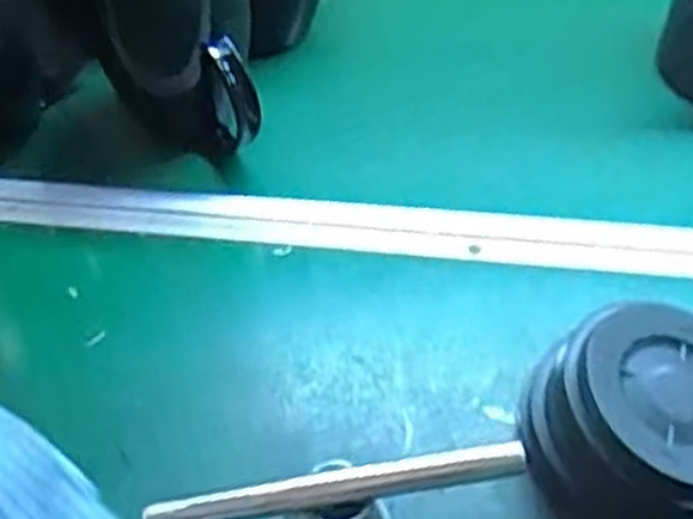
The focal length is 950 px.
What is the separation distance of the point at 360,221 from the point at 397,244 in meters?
0.034

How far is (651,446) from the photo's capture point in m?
0.537

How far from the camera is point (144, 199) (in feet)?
2.401

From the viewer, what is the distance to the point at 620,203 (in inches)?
35.11

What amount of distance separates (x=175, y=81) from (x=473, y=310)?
30.1cm

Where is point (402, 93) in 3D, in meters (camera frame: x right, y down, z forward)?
(0.057, -0.169, 0.962)

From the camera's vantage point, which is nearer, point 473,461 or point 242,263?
point 473,461

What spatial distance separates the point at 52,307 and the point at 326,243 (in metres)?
0.205

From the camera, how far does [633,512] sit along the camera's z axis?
0.576 meters

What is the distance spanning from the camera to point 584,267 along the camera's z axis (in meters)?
0.703

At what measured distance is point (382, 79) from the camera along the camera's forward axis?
37.95 inches

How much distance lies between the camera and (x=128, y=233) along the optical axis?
725 mm

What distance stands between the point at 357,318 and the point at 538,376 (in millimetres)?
129

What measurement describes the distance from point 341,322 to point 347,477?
0.517ft

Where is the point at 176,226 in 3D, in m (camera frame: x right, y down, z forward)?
(-0.131, -0.026, 0.727)

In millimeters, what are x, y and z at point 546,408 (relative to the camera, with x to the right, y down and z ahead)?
(122, 90, 605)

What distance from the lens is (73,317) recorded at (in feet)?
2.179

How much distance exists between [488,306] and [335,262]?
11.7 cm

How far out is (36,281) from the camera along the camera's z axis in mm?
684
